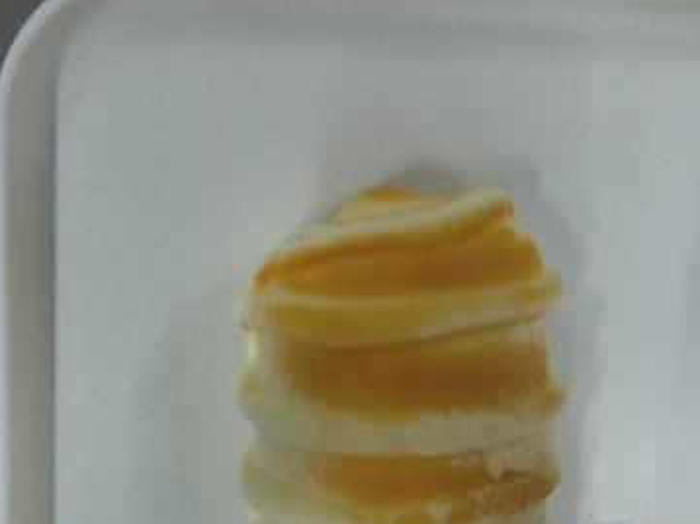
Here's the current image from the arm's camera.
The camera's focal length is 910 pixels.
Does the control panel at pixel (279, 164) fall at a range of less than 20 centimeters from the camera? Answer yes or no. No control panel in this image
Report the depth value at the surface at (145, 323). Round it. 20 centimeters
How far does the camera sit from the surface at (446, 483)? Round it. 17 centimeters
